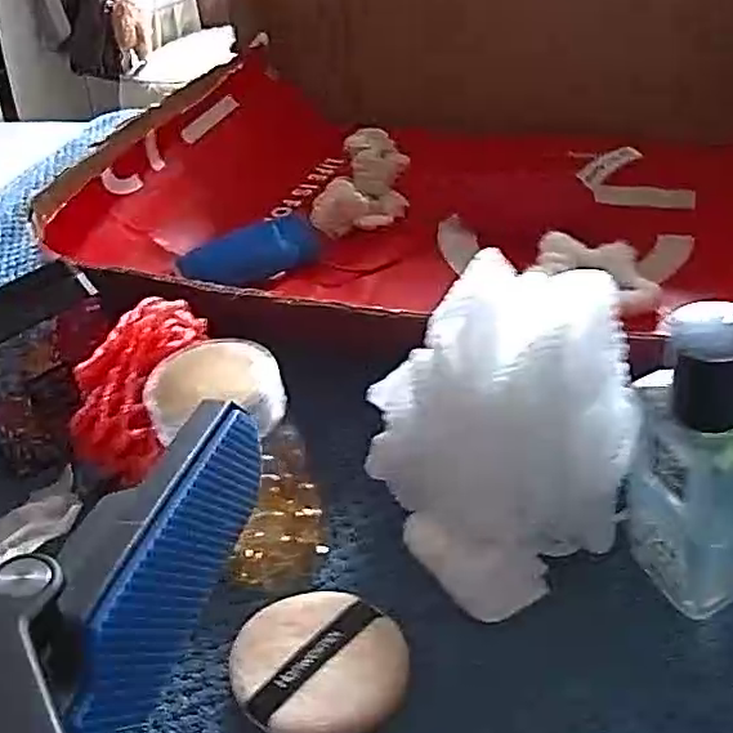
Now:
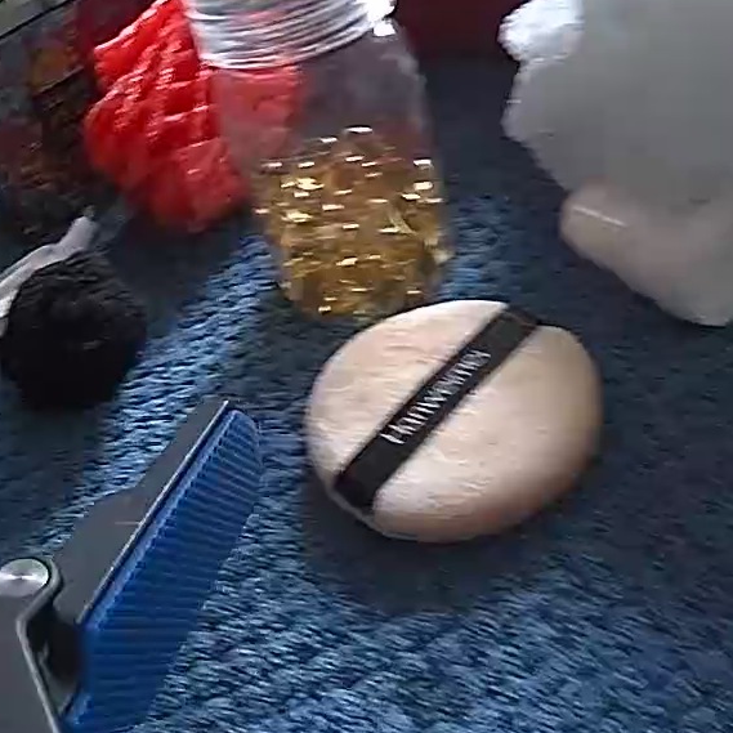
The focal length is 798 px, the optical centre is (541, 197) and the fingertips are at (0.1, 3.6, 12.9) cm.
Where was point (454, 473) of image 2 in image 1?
[316, 708]
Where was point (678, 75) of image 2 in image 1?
[474, 466]
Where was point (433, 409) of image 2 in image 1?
[306, 667]
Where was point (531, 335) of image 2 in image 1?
[370, 624]
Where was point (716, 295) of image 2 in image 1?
[494, 602]
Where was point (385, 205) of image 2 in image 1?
[282, 516]
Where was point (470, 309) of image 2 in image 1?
[334, 600]
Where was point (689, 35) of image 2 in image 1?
[486, 436]
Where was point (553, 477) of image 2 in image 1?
[375, 714]
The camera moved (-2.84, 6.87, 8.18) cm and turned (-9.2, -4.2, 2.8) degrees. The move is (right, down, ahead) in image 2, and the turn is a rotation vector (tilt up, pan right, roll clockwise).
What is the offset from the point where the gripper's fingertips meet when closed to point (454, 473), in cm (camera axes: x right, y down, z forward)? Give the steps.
In image 1: (316, 708)
Lens distortion: too large to triangulate
Depth ≈ 12.7 cm
Right of the camera ≈ -1.5 cm
Down from the camera ≈ 4.6 cm
Offset = (right, down, depth) − fingertips = (-1.5, 4.6, 12.7) − (0.1, 3.6, 12.9) = (-1.6, 1.0, -0.2) cm
Between the fingers? yes
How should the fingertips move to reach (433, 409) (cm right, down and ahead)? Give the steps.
In image 1: (306, 667)
Lens distortion: too large to triangulate
Depth ≈ 13.9 cm
Right of the camera = (x − centre x) × depth ÷ focal length = (433 − 541) × 13.9 ÷ 798 = -1.9 cm
Down from the camera = (y − centre y) × depth ÷ focal length = (409 − 197) × 13.9 ÷ 798 = 3.7 cm
Offset = (right, down, depth) − fingertips = (-1.9, 3.7, 13.9) − (0.1, 3.6, 12.9) = (-2.0, 0.1, 1.0) cm
Between the fingers? maybe
